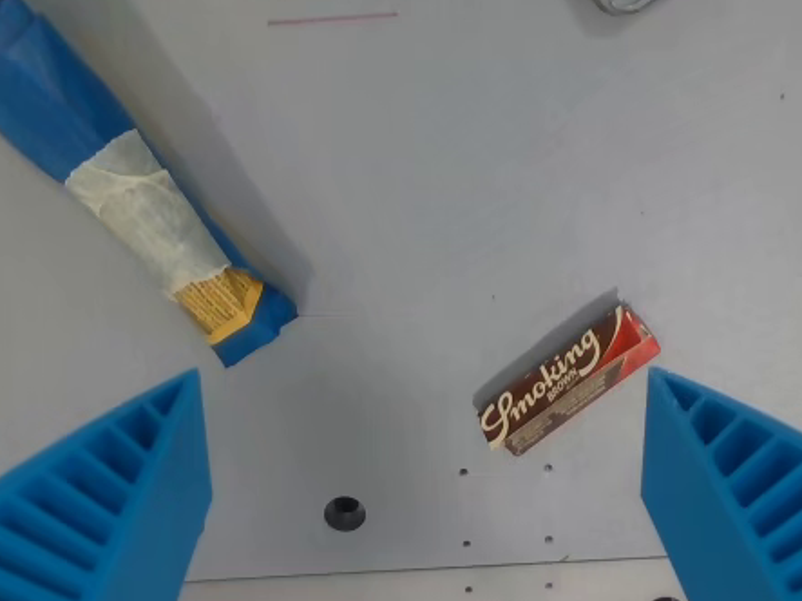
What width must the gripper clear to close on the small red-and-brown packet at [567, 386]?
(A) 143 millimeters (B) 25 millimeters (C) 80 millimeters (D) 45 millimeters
(B)
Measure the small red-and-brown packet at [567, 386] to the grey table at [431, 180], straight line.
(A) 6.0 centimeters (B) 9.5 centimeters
(B)
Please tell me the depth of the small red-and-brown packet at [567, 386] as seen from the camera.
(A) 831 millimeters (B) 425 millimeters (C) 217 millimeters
(B)
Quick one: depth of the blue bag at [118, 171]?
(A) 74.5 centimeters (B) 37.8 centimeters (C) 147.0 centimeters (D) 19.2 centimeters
(B)
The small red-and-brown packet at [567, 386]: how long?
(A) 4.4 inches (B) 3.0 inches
(B)
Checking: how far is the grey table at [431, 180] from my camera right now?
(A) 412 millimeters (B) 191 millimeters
(A)
